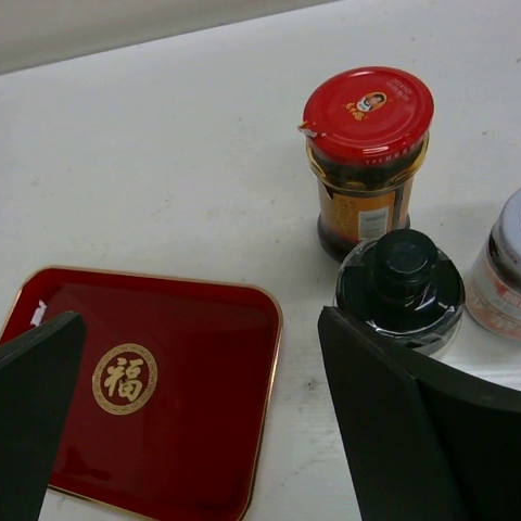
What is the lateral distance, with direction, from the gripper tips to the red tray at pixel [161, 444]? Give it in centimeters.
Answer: Left: 3.3 cm
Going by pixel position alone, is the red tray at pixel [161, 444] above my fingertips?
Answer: No
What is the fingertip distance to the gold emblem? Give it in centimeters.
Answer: 20.9 cm
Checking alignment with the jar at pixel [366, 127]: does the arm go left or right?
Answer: Right
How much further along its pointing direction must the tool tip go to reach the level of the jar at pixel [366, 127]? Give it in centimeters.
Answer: 11.0 cm
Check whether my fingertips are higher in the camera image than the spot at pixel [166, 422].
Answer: Yes
